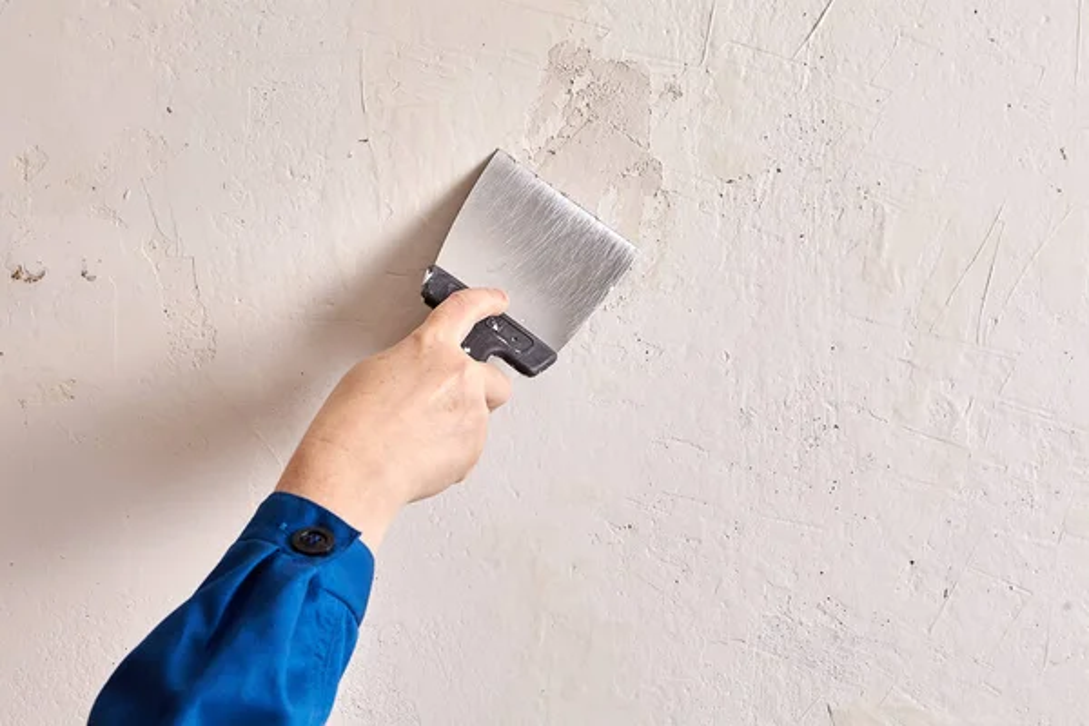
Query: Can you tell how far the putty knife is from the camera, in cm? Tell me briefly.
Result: Depth: 91.0 cm.
